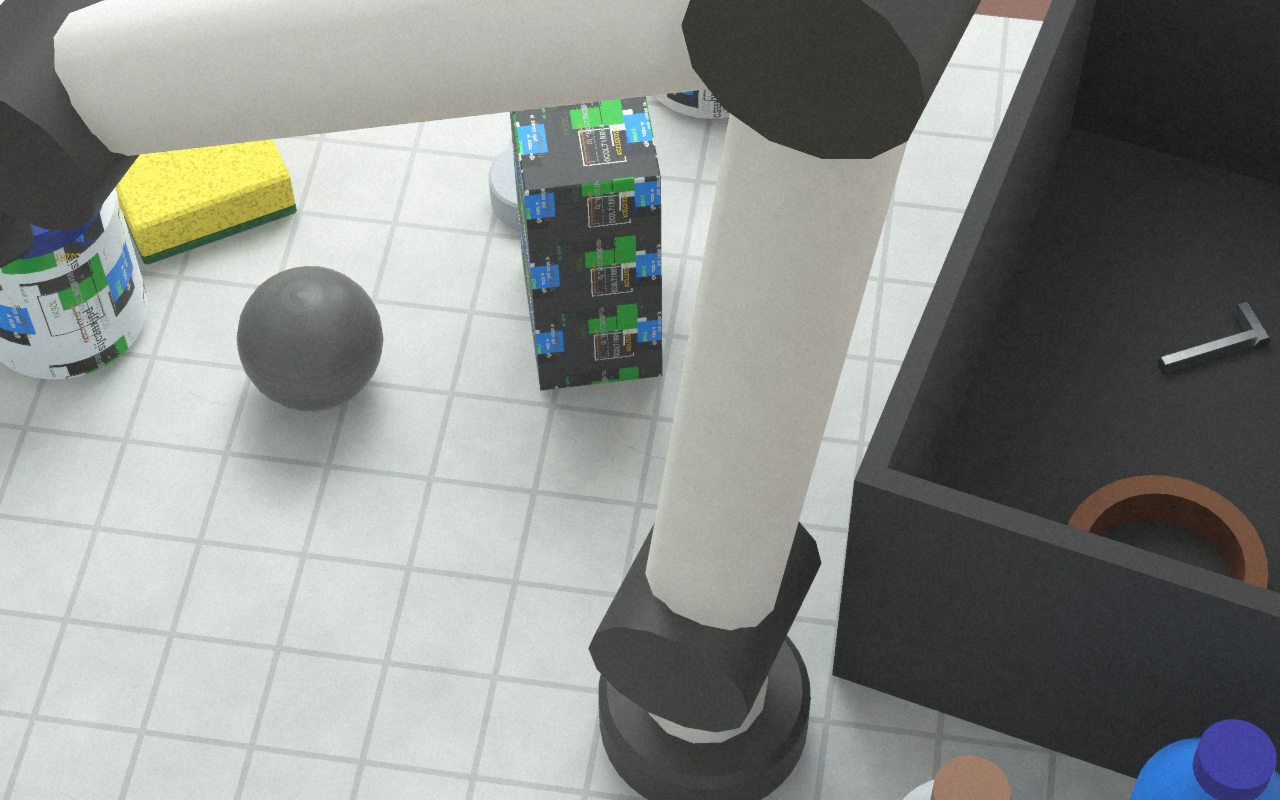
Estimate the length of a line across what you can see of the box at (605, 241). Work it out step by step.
Physical span ≈ 6.7 cm
Endpoints: (521, 250), (660, 236)
Span in pixels = √((660 - 521)² + (250 - 236)²) = 140 px
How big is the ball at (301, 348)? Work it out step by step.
Physical span ≈ 7.1 cm
Endpoints: (266, 396), (352, 281)
Span in pixels = √((352 - 266)² + (396 - 281)²) = 144 px
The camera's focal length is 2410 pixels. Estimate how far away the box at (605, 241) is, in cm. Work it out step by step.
Distance from the camera = focal length · physical span / span in pixels = 2410 · 6.7 / 140 = 115.3 cm
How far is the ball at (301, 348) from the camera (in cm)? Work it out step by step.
Distance from the camera = focal length · physical span / span in pixels = 2410 · 7.1 / 144 = 118.8 cm
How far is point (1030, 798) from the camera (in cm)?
110.2
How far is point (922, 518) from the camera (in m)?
1.00
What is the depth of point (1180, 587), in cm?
97.1
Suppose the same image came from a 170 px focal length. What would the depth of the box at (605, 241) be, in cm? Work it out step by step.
Distance from the camera = focal length · physical span / span in pixels = 170 · 6.7 / 140 = 8.1 cm
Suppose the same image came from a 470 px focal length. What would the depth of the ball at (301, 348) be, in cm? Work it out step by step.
Distance from the camera = focal length · physical span / span in pixels = 470 · 7.1 / 144 = 23.2 cm
